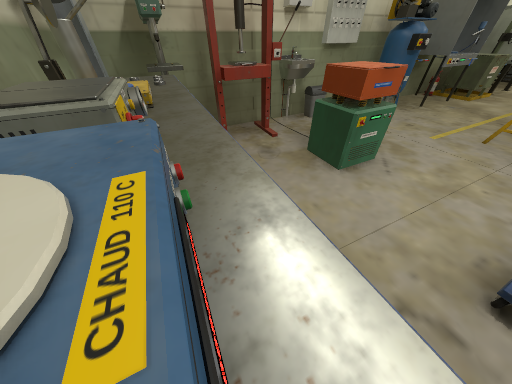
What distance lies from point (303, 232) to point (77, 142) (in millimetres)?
245

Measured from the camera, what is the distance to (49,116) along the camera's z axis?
274mm

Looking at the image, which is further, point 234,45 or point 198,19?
point 234,45

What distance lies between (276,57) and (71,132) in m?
2.707

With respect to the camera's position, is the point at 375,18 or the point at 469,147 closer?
the point at 469,147

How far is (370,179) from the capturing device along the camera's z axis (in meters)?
1.845

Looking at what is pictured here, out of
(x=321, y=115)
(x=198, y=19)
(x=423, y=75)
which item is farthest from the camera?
(x=423, y=75)

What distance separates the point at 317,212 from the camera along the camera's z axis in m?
1.500

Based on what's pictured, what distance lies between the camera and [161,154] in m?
0.166

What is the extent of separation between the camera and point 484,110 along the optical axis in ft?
11.651

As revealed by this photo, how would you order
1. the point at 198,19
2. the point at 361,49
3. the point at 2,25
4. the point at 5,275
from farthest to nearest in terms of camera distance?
the point at 361,49
the point at 198,19
the point at 2,25
the point at 5,275

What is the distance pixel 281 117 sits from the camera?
11.170ft

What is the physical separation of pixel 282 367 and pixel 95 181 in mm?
180

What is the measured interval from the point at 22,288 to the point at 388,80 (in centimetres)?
219.6

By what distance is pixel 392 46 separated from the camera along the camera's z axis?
305.5 cm

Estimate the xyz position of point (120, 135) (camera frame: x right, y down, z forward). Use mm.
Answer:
(-132, -55, 181)

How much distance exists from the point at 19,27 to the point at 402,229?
113.32 inches

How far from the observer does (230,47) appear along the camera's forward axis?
98.74 inches

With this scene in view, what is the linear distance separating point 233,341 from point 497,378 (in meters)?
1.338

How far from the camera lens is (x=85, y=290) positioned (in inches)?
2.60

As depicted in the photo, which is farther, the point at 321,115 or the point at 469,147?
the point at 469,147

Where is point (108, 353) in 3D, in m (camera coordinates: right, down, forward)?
(-0.042, 0.046, 0.052)

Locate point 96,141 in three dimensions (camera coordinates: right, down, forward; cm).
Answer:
(-14.7, -4.6, 17.0)
